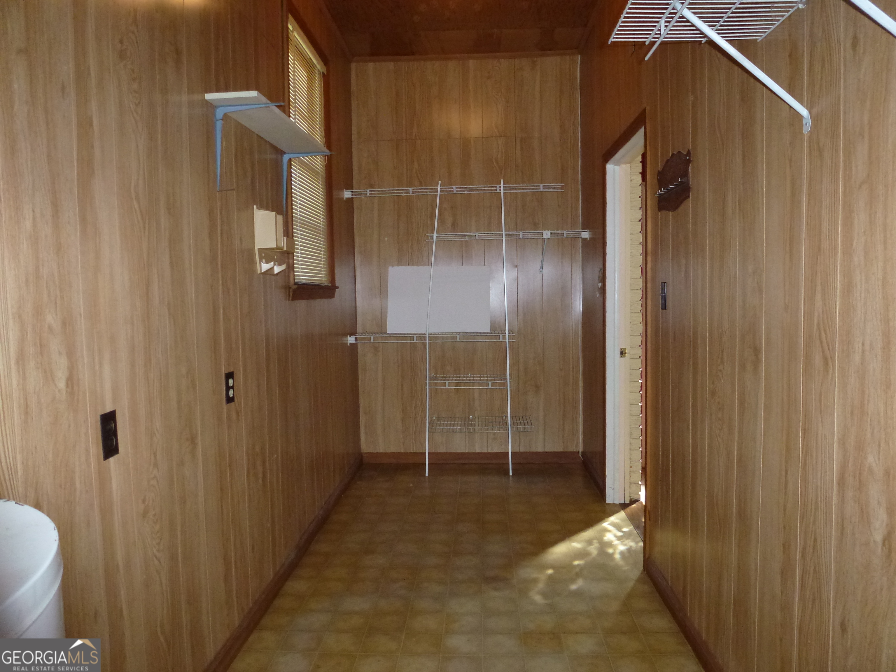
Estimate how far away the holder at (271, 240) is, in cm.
271.1
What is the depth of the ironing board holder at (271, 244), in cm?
271.1
